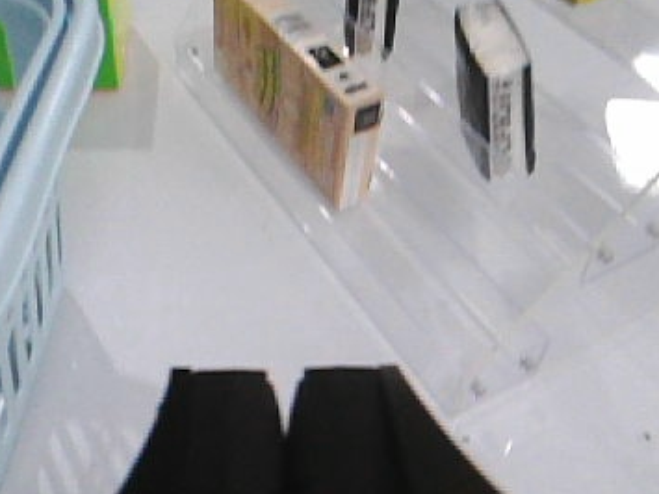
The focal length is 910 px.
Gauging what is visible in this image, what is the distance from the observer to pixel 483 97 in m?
0.42

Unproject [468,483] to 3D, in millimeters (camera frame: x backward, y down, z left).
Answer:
(-91, 23, -13)

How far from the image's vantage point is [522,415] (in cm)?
47.1

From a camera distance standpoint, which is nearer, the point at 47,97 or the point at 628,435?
the point at 47,97

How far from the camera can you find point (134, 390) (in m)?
0.46

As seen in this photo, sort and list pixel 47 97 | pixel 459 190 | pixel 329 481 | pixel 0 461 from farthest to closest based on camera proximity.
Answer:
1. pixel 459 190
2. pixel 0 461
3. pixel 47 97
4. pixel 329 481

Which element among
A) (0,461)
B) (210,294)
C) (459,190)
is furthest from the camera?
(459,190)

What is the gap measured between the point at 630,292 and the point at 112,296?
0.949 feet

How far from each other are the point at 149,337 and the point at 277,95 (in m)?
0.16

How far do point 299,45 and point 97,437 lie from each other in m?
0.24

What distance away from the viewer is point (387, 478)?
95 millimetres

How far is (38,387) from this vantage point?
1.484ft

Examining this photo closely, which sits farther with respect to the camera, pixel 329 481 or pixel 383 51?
pixel 383 51

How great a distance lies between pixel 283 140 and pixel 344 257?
84 mm

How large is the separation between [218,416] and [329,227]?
1.445 feet

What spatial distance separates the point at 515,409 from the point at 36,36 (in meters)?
0.29

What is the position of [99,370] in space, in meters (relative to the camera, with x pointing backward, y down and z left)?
(-0.463, 0.063, 0.117)

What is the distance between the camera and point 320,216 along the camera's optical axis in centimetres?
54.5

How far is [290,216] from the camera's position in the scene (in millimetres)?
545

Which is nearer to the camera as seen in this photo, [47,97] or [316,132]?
[47,97]

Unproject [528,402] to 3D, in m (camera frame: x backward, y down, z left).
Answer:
(-0.476, 0.077, -0.099)

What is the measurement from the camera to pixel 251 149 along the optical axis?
22.76 inches

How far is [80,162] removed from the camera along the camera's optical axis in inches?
22.07
